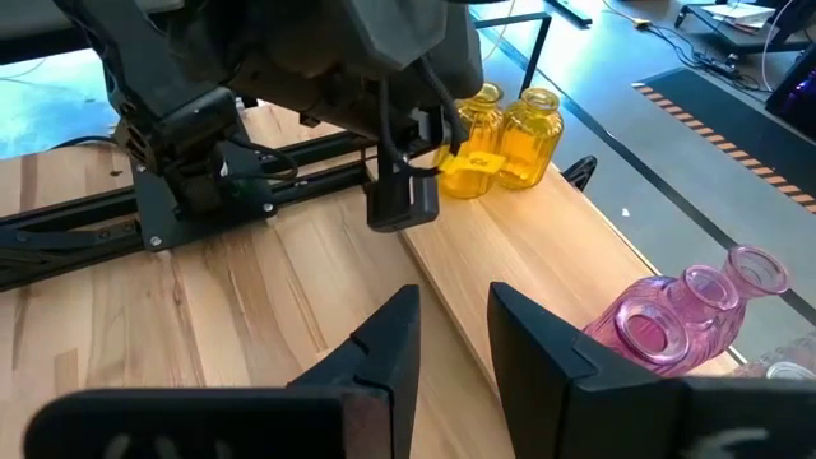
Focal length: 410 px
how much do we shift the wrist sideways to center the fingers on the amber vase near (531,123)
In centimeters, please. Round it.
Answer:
right: 10 cm
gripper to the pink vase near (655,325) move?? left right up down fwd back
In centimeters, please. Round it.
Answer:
right: 10 cm / down: 6 cm / forward: 7 cm
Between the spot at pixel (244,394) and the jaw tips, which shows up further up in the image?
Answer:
the jaw tips
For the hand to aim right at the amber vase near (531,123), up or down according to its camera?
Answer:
up
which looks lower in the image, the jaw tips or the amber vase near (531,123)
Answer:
the jaw tips
